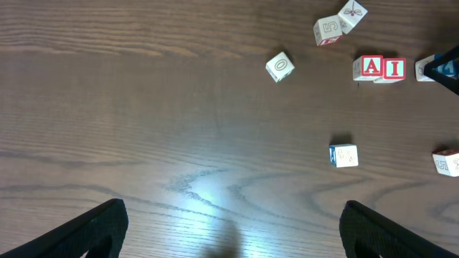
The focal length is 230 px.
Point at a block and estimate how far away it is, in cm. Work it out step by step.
Location: (280, 65)
Opposite edges: (269, 74), (289, 59)
Size in the image = sqrt((289 - 269)**2 + (74 - 59)**2) = 25 px
True size ~ 3.5 cm
Depth = focal length * true size / size in the image = 230 * 3.5 / 25 = 32.2 cm
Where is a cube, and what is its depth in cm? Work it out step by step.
Location: (327, 27)
Opposite edges: (324, 17), (330, 43)
Size in the image = sqrt((330 - 324)**2 + (43 - 17)**2) = 27 px
True size ~ 3.8 cm
Depth = focal length * true size / size in the image = 230 * 3.8 / 27 = 32.4 cm
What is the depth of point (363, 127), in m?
0.359
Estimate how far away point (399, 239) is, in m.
0.064
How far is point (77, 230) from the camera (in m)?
0.067
